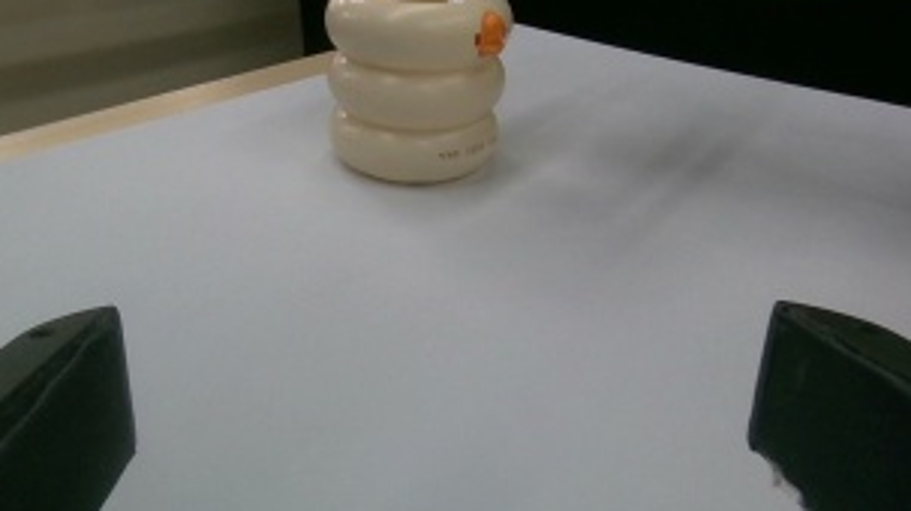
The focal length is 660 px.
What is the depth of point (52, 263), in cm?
30.5
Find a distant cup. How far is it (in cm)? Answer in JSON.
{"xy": [416, 73], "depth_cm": 33.9}
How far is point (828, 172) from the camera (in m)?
0.40
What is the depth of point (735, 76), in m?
0.56
